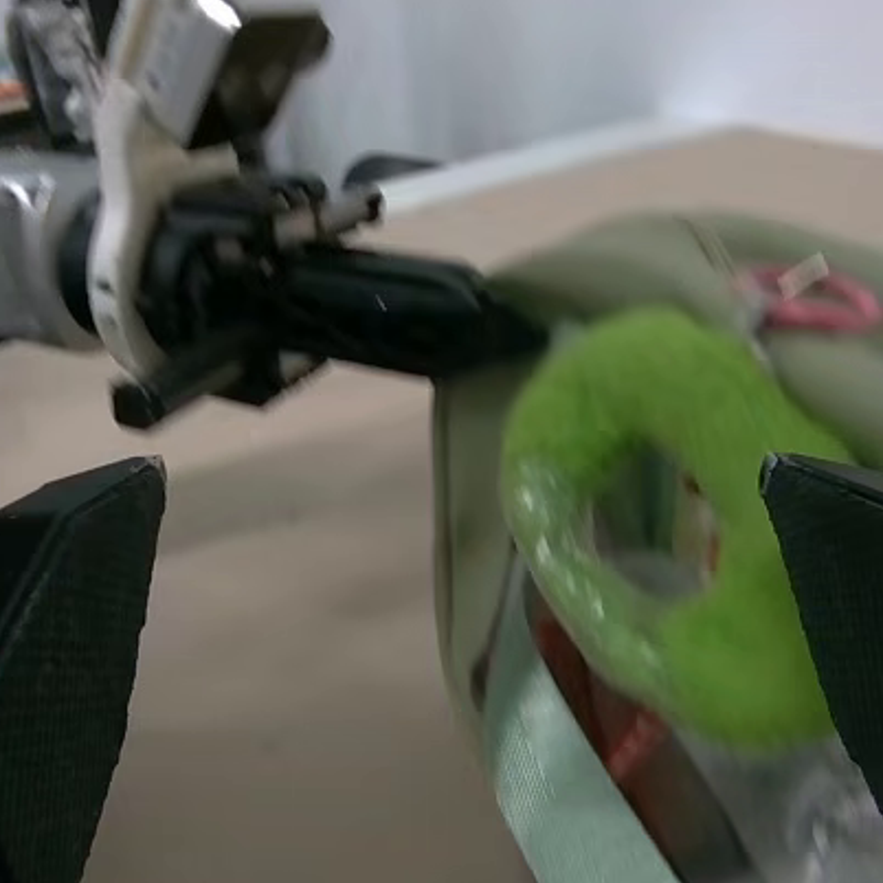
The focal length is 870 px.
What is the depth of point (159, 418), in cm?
19.4
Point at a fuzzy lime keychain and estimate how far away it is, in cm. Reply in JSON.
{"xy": [714, 657], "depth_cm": 11.4}
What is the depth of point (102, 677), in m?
0.080
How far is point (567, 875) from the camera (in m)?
0.171
